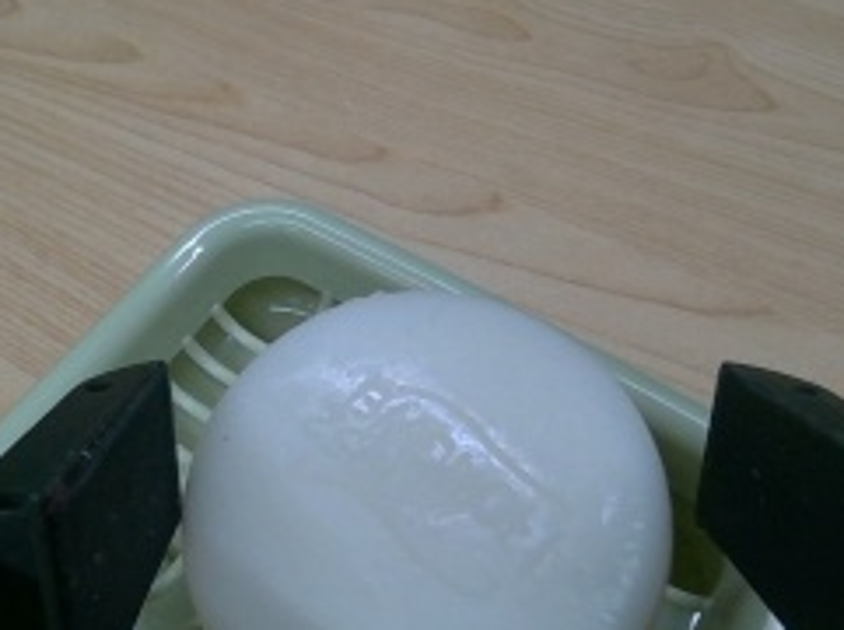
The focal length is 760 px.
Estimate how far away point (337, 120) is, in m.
0.203
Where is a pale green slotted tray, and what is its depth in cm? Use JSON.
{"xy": [271, 260], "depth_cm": 14.9}
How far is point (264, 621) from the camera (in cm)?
9.2
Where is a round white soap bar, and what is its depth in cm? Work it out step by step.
Pixel: (425, 533)
Endpoints: (187, 535), (667, 535)
Apparent size = 667 - 187 = 480 px
Actual size ≈ 5.9 cm
Distance = focal length * actual size / apparent size = 760 * 5.9 / 480 = 9.3 cm
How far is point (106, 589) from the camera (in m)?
0.075
